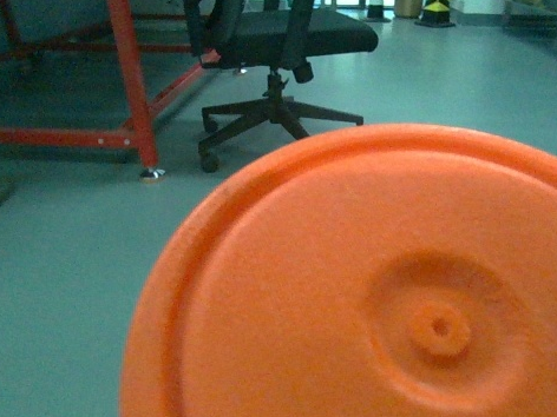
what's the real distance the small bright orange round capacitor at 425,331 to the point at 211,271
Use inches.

approx. 1.4 inches

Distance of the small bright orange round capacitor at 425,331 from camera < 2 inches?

no

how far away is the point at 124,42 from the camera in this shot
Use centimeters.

approx. 132.8 centimeters

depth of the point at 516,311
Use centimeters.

approx. 7.1 centimeters

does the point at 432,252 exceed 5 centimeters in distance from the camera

yes

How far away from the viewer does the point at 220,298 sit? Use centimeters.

approx. 7.7 centimeters

